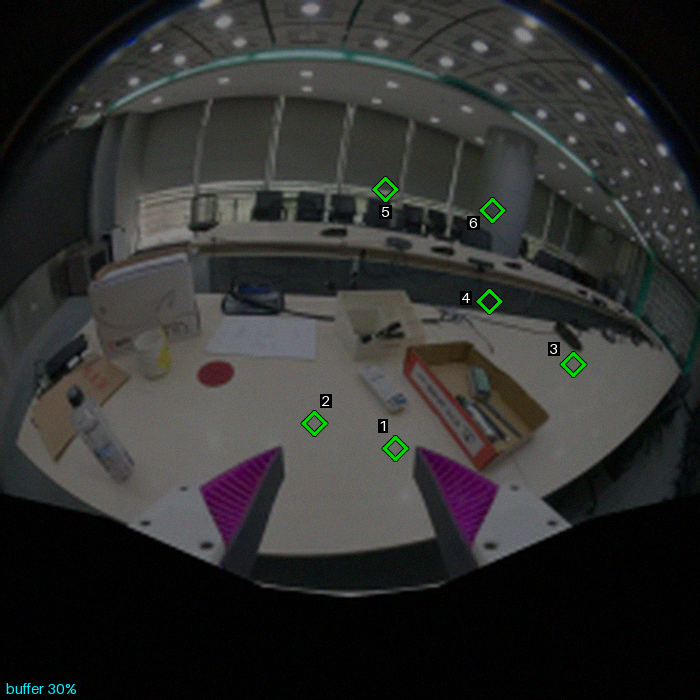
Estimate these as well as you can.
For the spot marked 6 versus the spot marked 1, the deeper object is the spot marked 6.
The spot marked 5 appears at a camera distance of 493 cm.
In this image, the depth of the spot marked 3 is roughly 90 cm.
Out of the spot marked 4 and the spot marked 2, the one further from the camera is the spot marked 4.
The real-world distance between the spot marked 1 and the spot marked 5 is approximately 568 cm.
